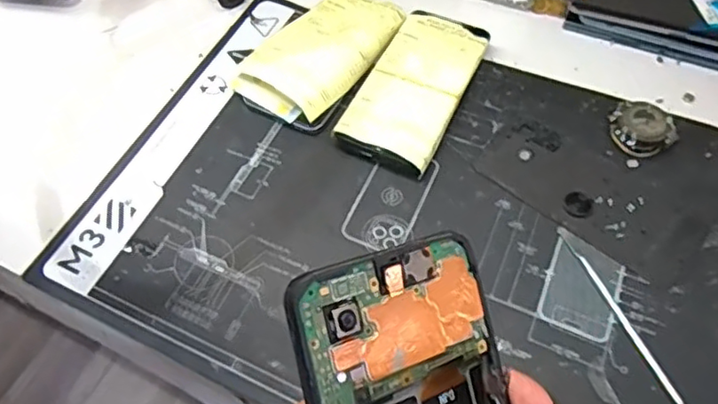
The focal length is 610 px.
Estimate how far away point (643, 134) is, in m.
0.461
